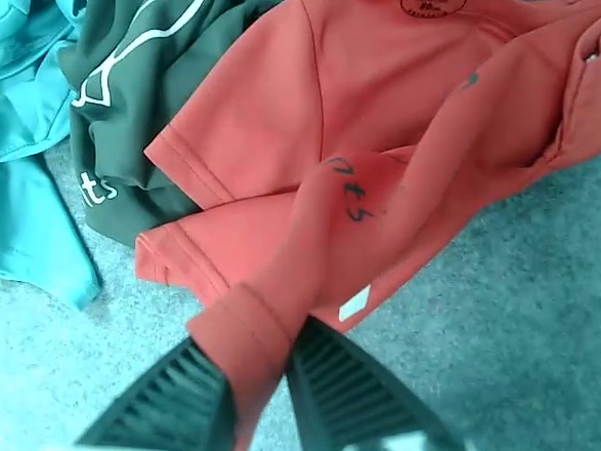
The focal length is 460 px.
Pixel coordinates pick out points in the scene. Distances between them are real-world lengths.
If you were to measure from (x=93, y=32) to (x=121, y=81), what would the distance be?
0.109 ft

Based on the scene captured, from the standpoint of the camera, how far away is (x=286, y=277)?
117mm

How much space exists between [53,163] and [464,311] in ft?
0.762

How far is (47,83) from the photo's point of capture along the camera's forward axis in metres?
0.243

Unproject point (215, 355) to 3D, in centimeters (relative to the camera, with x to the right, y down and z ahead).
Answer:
(-1.9, 2.9, 10.4)

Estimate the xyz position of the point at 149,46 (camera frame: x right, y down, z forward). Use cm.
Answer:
(-6.5, -7.7, 20.1)

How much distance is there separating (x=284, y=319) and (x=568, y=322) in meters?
0.186

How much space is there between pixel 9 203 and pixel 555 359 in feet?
0.981

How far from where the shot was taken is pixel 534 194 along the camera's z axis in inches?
9.00

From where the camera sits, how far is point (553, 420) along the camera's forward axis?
0.792 feet

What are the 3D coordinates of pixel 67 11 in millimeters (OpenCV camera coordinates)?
(-116, -106, 231)

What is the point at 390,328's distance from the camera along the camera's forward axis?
0.790 ft

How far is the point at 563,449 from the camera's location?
24.3cm

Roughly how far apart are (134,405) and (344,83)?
14.7 cm

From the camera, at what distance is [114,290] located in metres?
0.245

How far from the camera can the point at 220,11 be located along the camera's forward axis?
0.692 feet

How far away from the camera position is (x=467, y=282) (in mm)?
236

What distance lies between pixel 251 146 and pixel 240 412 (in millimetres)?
115
